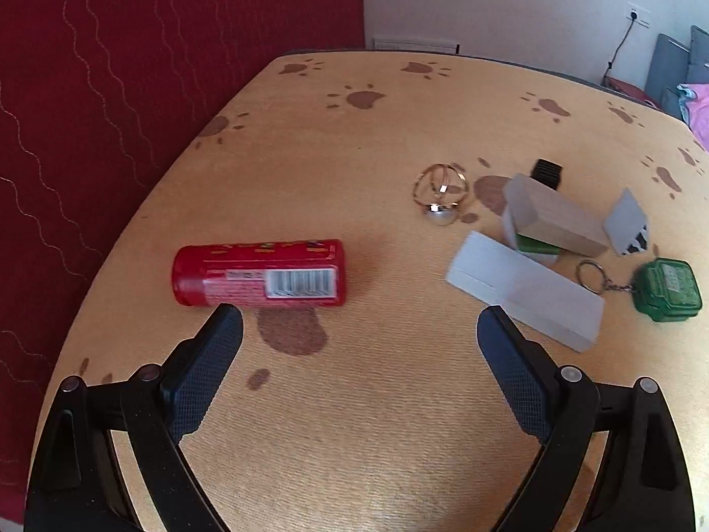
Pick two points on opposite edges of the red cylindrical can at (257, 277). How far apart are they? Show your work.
Actual size ≈ 3.1 cm
Endpoints: (257, 243), (258, 306)
Size in pixels = √((258 − 257)² + (306 − 243)²) = 63 px
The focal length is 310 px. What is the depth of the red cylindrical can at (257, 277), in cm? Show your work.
Distance = focal length × actual size / size in pixels = 310 × 3.1 / 63 = 15.3 cm
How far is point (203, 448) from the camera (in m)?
0.10
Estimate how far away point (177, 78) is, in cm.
25.3
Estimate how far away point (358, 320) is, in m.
0.15
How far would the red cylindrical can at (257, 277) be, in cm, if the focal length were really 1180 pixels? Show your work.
Distance = focal length × actual size / size in pixels = 1180 × 3.1 / 63 = 58.1 cm
